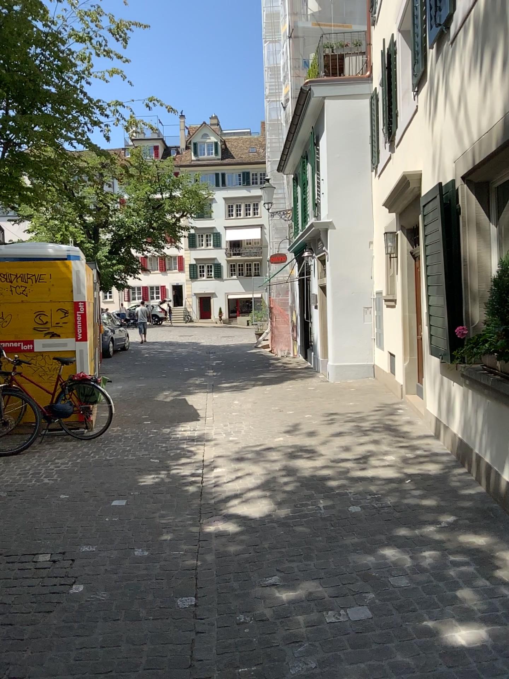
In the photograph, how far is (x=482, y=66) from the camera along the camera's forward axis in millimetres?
3789

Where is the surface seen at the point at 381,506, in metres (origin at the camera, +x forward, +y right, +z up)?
(4.01, 0.89, -1.20)

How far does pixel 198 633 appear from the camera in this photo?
8.73 ft

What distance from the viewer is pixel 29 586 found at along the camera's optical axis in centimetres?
314

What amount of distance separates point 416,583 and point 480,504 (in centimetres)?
119

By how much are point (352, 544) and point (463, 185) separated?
289 cm

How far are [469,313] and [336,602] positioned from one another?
274 cm

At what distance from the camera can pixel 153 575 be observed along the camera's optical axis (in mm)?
3254

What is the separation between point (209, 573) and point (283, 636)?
0.77 metres

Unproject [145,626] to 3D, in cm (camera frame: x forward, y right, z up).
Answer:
(275, -53, -140)

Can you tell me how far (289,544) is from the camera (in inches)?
140

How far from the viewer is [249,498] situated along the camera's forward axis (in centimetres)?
442

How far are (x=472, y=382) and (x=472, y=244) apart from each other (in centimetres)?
116

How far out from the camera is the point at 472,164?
13.3ft

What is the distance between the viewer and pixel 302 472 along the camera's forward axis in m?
4.96

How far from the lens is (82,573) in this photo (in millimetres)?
3297

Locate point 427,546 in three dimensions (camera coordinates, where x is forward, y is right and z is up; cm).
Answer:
(334, 101, -123)
